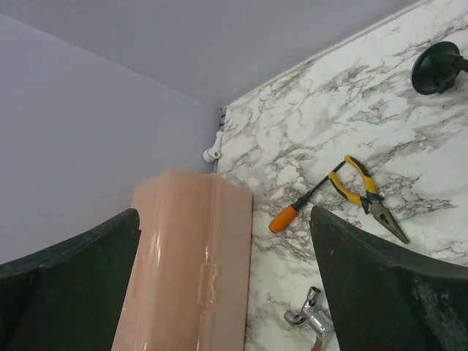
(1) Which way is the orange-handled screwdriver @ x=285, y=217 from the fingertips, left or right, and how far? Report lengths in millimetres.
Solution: Just about 100 mm right.
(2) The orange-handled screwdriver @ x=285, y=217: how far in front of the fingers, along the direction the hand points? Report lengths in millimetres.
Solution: That'd be 205 mm.
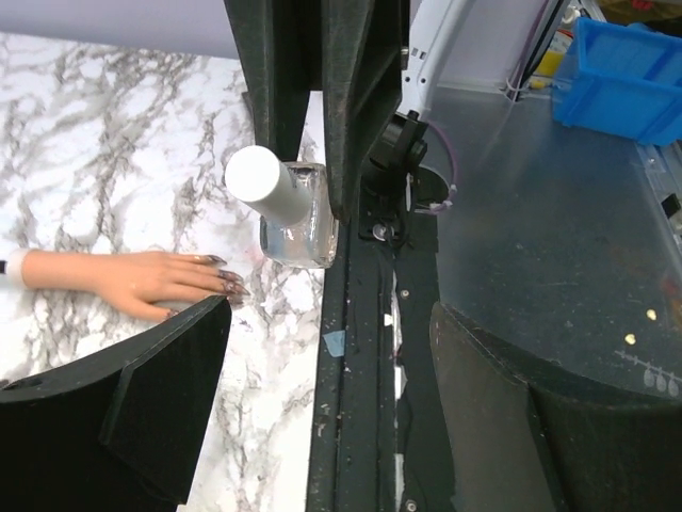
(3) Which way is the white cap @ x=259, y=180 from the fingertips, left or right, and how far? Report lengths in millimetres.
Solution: Just about 16 mm left.
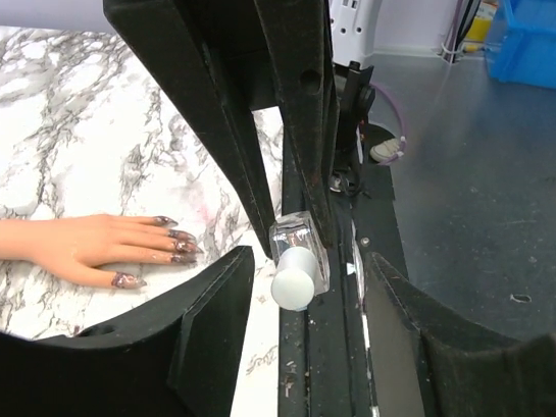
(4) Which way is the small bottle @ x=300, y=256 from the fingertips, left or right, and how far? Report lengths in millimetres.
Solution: Just about 2 mm left.
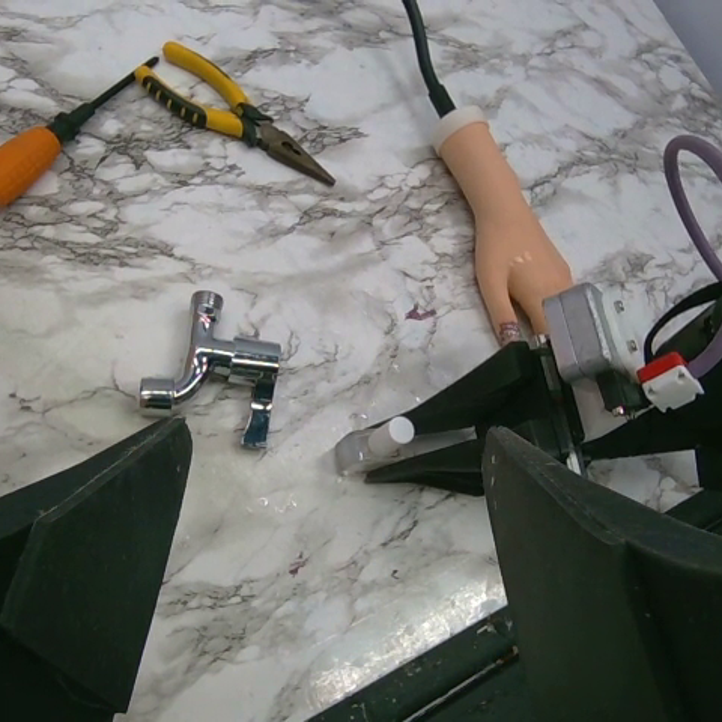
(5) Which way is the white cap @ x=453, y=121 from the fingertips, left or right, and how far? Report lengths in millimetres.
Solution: Just about 87 mm right.
